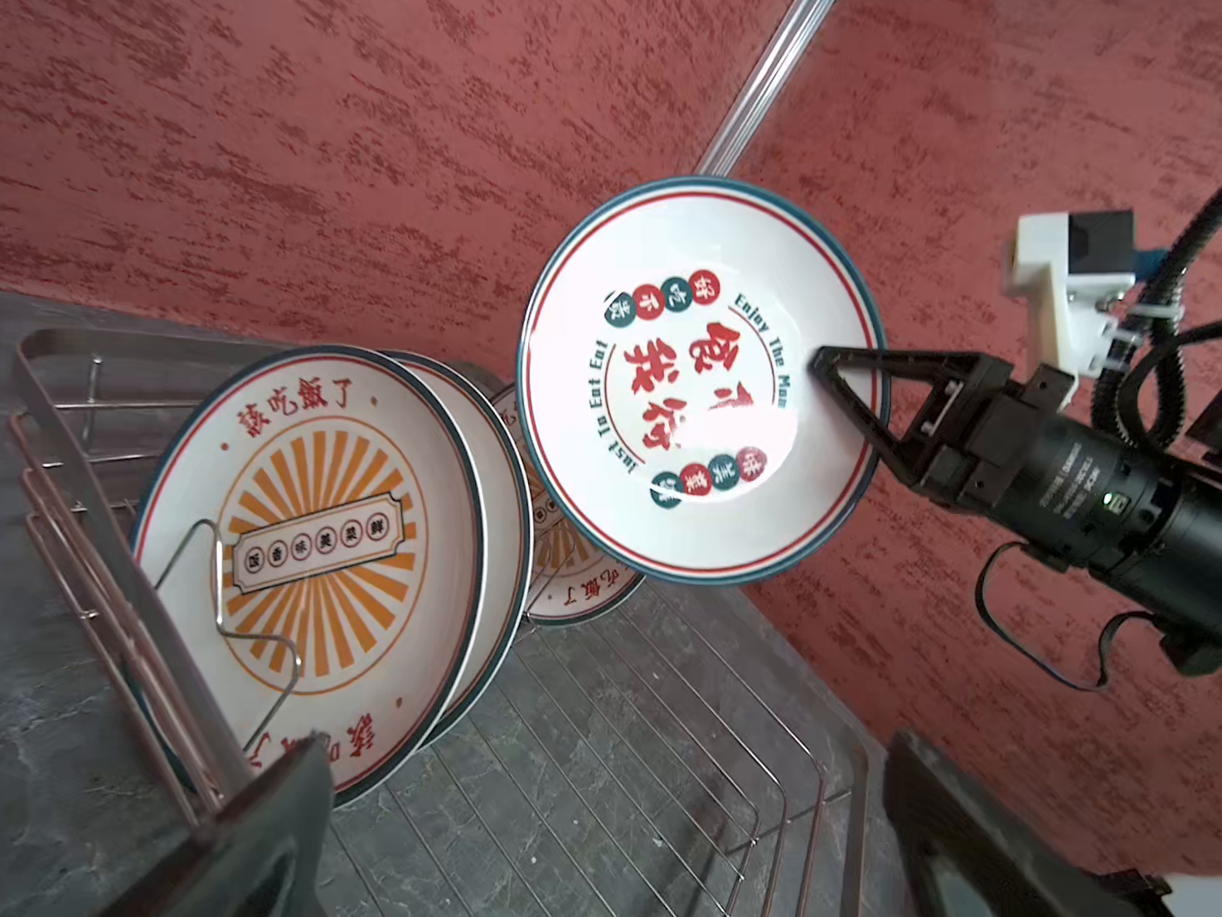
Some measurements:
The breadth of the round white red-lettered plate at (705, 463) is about 16.3 centimeters.
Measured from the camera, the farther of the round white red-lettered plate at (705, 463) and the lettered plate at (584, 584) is the lettered plate.
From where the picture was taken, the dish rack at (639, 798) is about 37.5 centimeters away.
